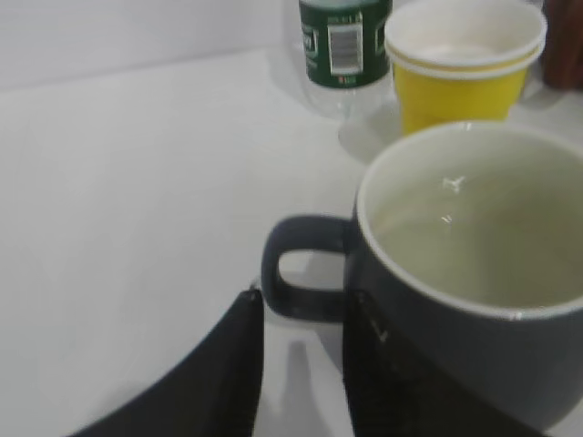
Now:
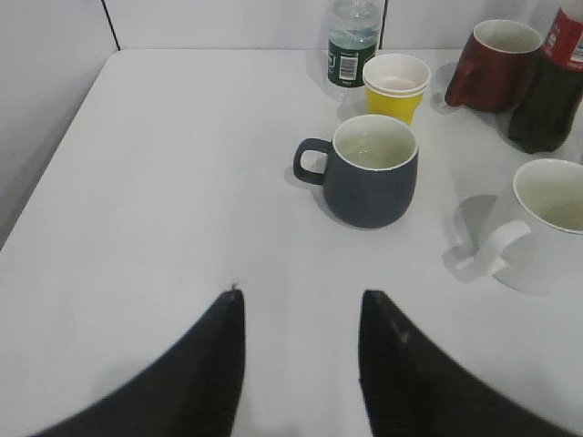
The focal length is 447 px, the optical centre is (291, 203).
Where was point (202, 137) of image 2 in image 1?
[75, 235]
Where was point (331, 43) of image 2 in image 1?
[304, 6]
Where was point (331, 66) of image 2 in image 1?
[311, 55]
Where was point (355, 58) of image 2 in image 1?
[357, 26]
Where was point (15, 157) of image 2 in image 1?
out of view
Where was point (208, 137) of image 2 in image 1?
[87, 231]
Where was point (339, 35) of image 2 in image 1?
out of view
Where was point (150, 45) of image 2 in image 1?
[11, 82]
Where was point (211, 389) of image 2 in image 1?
on the gripper
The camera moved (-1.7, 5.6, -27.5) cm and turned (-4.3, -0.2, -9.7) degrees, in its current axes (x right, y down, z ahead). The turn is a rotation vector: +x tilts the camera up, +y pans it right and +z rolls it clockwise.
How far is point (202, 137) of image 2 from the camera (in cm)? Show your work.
In image 1: (75, 235)
Lens distortion: small
With the camera's turn undone = (75, 235) rotated by (4.3, 0.2, 9.7) degrees = (77, 165)
Parallax in x = 77 - 202 = -125 px
Pixels from centre = 77 - 291 = -214 px
Depth = (focal length * move right - pixels from centre * move ahead) / parallax = (447 * (-1.7) - (-214) * (-27.5)) / (-125) = (-759.9 - 5885) / (-125) = -6644.9 / (-125) = 53.2 cm
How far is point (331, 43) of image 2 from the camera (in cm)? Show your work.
In image 1: (304, 6)
Lens distortion: small
With the camera's turn undone = (304, 6) rotated by (4.3, 0.2, 9.7) degrees = (343, -30)
Parallax in y = -30 - 43 = -73 px
Pixels from centre = -30 - 203 = -233 px
Depth = (focal length * move down - pixels from centre * move ahead) / parallax = (447 * 5.6 - (-233) * (-27.5)) / (-73) = (2503.2 - 6407.5) / (-73) = -3904.3 / (-73) = 53.5 cm
